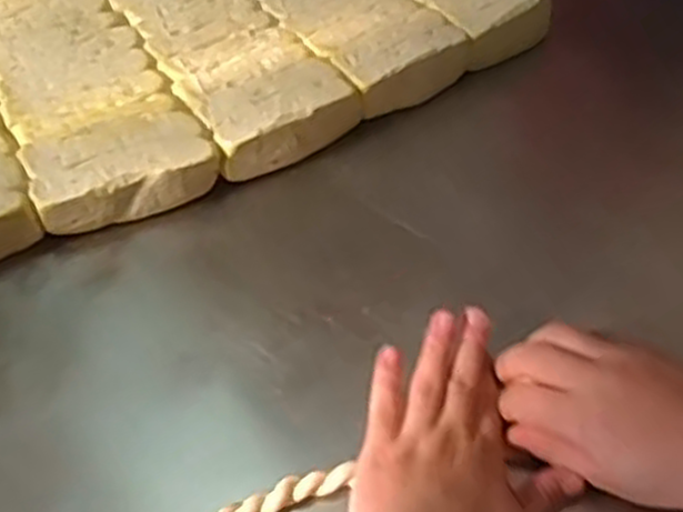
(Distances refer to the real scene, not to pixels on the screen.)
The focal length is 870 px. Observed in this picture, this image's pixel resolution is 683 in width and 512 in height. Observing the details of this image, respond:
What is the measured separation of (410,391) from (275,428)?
9.2 cm

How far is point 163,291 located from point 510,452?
26.6 cm

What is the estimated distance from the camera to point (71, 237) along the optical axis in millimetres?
642

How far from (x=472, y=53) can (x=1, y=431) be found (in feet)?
1.49

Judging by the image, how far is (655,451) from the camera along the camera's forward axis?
1.557ft

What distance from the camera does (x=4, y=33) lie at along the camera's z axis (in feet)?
2.32

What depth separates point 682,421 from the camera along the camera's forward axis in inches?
18.63

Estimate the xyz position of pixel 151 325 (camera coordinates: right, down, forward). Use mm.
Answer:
(-129, 48, 607)

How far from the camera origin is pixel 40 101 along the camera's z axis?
0.66 metres

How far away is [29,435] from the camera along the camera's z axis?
55.7 centimetres

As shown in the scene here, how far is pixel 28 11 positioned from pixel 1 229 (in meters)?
0.22

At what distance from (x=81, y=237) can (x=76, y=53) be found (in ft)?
0.50

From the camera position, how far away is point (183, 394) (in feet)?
1.89

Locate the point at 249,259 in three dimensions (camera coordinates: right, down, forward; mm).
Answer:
(-66, 2, 641)

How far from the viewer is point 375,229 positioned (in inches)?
25.94

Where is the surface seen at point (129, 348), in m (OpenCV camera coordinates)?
(-0.142, 0.062, 0.597)

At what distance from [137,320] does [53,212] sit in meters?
0.09

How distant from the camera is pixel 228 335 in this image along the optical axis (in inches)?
23.63
